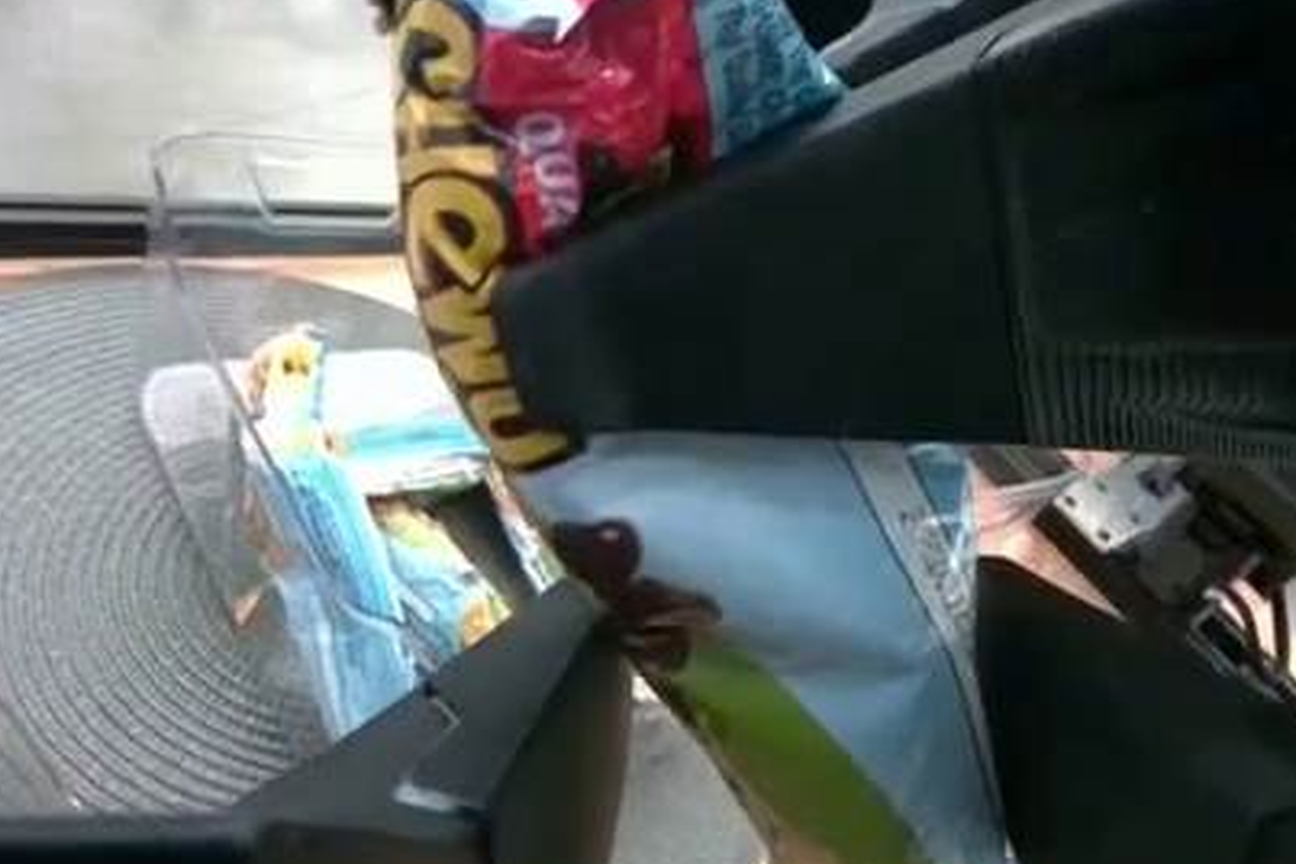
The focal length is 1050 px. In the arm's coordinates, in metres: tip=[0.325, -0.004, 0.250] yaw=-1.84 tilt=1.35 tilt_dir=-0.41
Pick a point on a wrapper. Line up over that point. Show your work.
Wrapper: at (607, 62)
Where the gripper would land: below the image
Error right in the image: about -0.045 m
Error up in the image: about -0.009 m (measured in the arm's xy plane; from this camera angle, the point appears above the landing spot)
Image right, in the arm's axes = (cos(yaw), sin(yaw)) = (cos(-1.84), sin(-1.84)) = (-0.266, -0.964)
Image up, in the arm's axes = (-sin(yaw), cos(yaw)) = (0.964, -0.266)
Move = error right * image right + error up * image up = -0.045 * (-0.266, -0.964) + (-0.009) * (0.964, -0.266) = (0.003, 0.046) m
Goal = tip + move = (0.325, -0.004) + (0.003, 0.046) = (0.328, 0.042) m
Length of the move = sqrt(0.003^2 + 0.046^2) = 0.046 m
Already lined up (within 0.02 m)? 0.046 >= 0.02, so no
